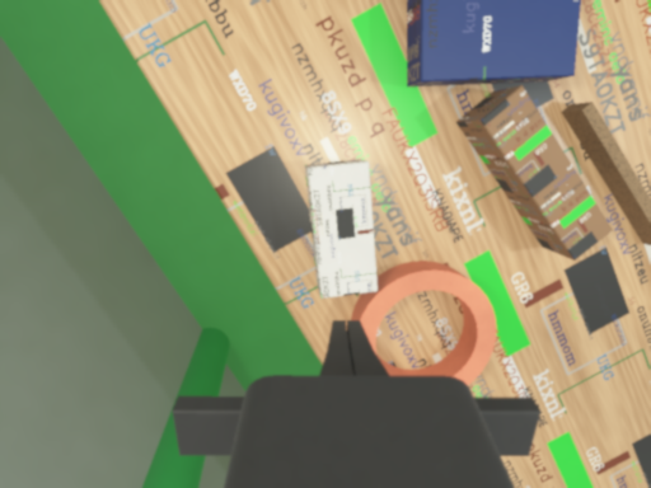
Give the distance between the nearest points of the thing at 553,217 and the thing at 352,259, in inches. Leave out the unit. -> 2.8
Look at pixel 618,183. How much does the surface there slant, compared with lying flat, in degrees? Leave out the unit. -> 89
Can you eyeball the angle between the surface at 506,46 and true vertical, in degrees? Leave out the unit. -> 90
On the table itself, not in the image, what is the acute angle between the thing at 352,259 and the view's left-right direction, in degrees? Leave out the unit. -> 85
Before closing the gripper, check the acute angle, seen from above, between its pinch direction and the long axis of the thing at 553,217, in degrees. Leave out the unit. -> 50
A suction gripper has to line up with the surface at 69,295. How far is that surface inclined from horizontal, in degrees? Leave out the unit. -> 90
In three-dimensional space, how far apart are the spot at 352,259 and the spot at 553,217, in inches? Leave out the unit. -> 5.3
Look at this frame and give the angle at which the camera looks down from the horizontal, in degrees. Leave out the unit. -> 75
